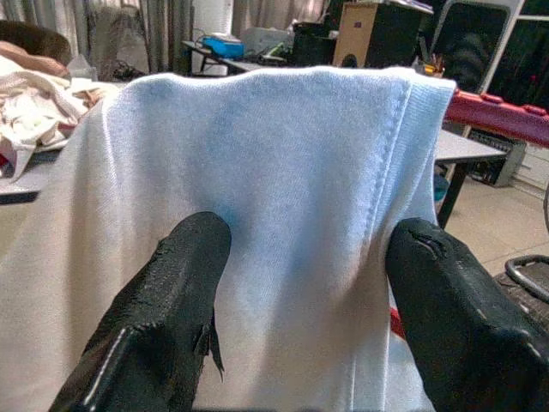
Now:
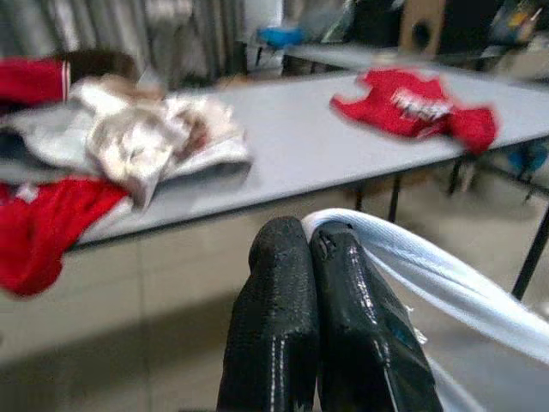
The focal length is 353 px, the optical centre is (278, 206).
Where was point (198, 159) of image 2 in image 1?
hidden
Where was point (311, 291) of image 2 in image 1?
on the gripper
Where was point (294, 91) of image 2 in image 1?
hidden
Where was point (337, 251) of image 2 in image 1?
on the gripper
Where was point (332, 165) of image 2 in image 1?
hidden
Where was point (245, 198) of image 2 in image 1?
hidden
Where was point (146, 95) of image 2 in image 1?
[45, 66]
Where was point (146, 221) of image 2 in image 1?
[17, 188]
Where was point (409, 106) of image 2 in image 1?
hidden
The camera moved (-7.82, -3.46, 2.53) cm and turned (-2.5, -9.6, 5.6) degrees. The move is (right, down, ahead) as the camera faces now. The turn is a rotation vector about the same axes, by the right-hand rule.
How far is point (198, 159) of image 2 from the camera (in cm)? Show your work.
In image 1: hidden, so can't triangulate
Estimated depth ~ 50.5 cm
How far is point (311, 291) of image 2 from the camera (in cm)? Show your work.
In image 1: it moves with the camera, so can't triangulate
Estimated depth ~ 6.5 cm
